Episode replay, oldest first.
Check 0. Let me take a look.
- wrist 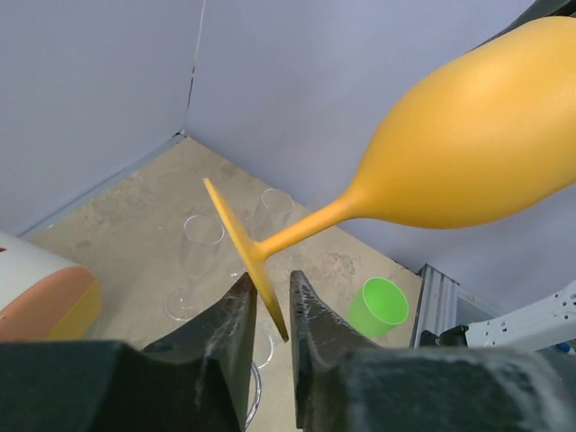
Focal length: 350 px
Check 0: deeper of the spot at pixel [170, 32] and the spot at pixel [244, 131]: The spot at pixel [244, 131].
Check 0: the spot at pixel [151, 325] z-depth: 57.1 cm.
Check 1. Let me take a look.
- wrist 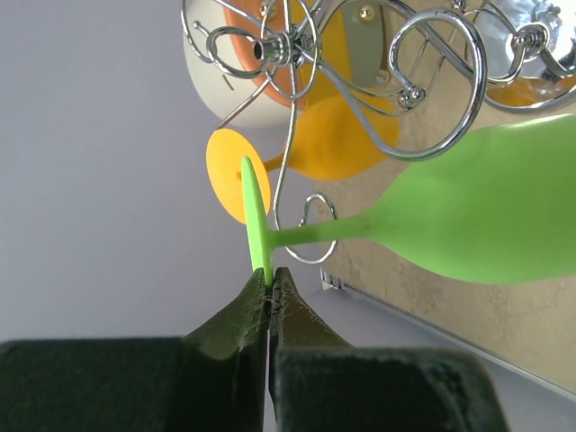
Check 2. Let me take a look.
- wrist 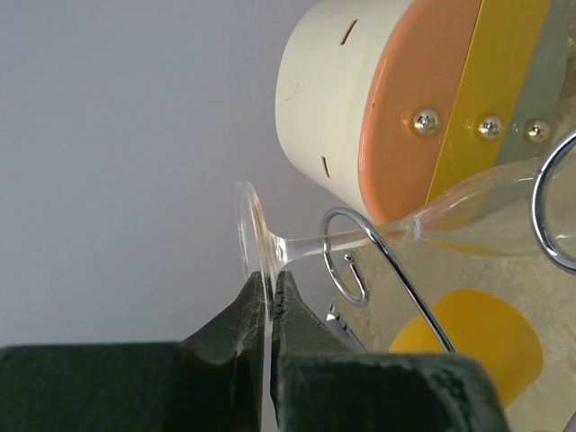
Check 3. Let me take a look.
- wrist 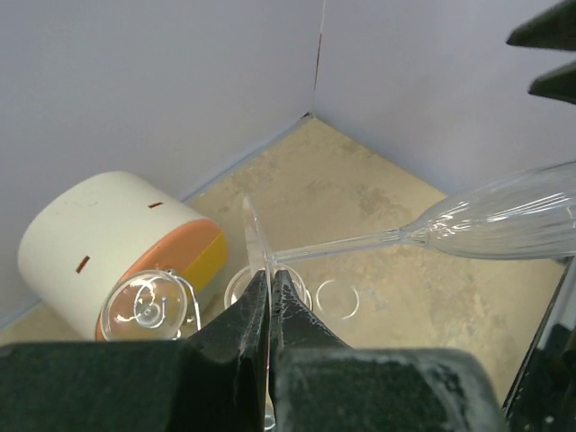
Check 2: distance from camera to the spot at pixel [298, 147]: 37.2 cm.
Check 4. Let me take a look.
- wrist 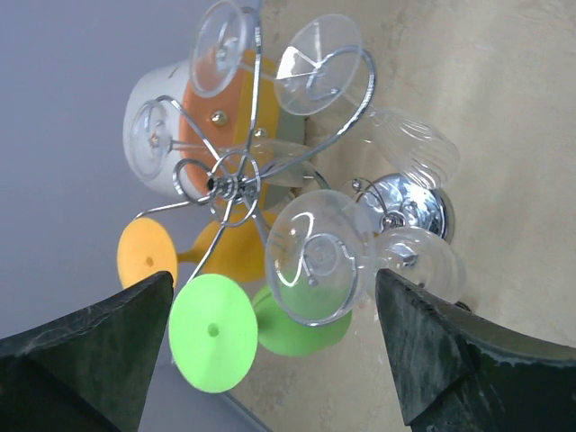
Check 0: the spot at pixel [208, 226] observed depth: 49.5 cm.
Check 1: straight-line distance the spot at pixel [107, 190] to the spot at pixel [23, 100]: 16.6 cm.
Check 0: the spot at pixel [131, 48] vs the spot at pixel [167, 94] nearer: The spot at pixel [131, 48].
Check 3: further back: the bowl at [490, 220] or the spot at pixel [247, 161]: The spot at pixel [247, 161].
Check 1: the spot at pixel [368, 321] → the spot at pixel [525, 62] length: 51.4 cm.
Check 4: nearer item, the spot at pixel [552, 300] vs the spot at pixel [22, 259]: The spot at pixel [552, 300].
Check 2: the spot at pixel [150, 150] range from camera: 45.5 cm.
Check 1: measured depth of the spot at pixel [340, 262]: 76.5 cm.
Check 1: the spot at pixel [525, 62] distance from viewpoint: 36.1 cm.
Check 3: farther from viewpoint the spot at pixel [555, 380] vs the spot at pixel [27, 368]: The spot at pixel [555, 380].
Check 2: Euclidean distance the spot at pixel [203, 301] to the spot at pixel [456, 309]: 47.0 cm.
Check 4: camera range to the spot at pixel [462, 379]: 7.6 cm.
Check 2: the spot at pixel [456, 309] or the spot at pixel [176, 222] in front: The spot at pixel [456, 309].
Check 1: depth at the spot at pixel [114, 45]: 54.4 cm.
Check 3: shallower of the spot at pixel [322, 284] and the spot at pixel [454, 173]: The spot at pixel [322, 284].
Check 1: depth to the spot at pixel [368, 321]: 70.6 cm.
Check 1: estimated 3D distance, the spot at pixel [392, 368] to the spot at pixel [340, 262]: 74.4 cm.
